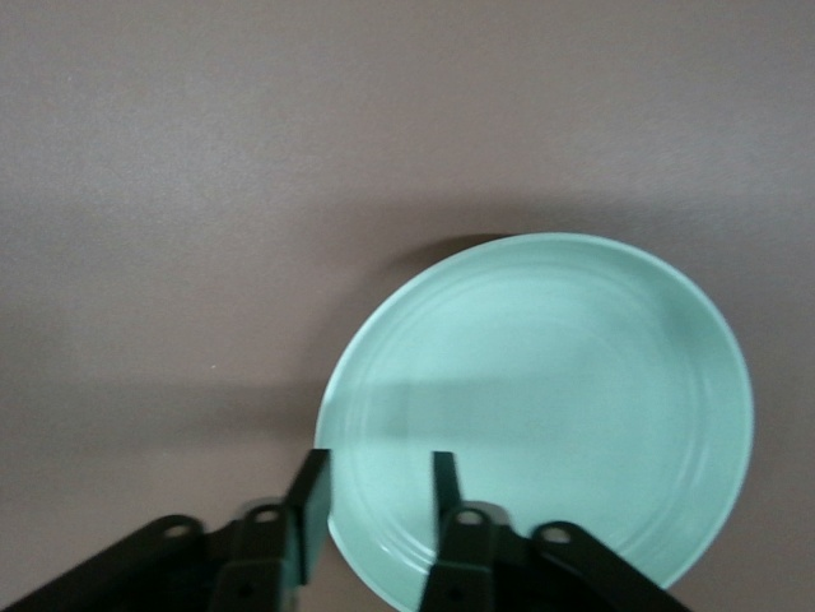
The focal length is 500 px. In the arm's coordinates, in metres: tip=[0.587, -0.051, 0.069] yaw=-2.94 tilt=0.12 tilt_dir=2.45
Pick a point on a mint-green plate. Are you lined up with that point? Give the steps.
Mint-green plate: at (562, 360)
Going straight down, the gripper lands at: (378, 418)
Offset right in the image ~ 0.088 m
Offset up in the image ~ 0.024 m
Image right, in the arm's axes = (cos(yaw), sin(yaw)) = (cos(-2.94), sin(-2.94)) = (-0.980, -0.200)
Image up, in the arm's axes = (-sin(yaw), cos(yaw)) = (0.200, -0.980)
Move = offset right * image right + offset up * image up = 0.088 * (-0.980, -0.200) + 0.024 * (0.200, -0.980) = (-0.081, -0.041) m
Target = tip + move = (0.587, -0.051) + (-0.081, -0.041) = (0.506, -0.092) m
Length of the move = sqrt((-0.081)**2 + (-0.041)**2) = 0.091 m
Lined up (within 0.02 m)? 0.091 >= 0.02, so no
